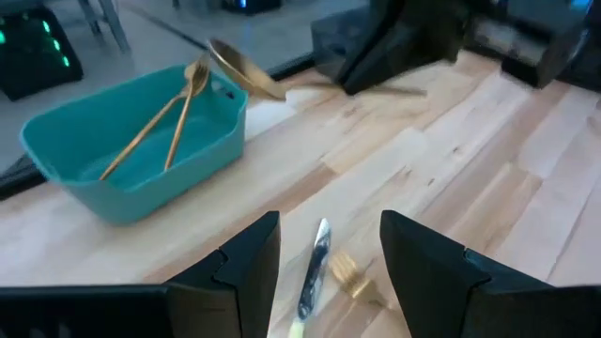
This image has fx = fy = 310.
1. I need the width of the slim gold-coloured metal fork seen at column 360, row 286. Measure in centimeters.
~2.3 cm
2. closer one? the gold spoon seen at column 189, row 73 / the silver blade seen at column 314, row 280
the silver blade
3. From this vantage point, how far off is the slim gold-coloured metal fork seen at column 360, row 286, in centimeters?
~27.1 cm
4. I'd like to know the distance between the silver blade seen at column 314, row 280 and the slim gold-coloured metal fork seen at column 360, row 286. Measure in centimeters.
~4.1 cm
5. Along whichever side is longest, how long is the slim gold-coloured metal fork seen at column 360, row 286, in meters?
~0.057 m
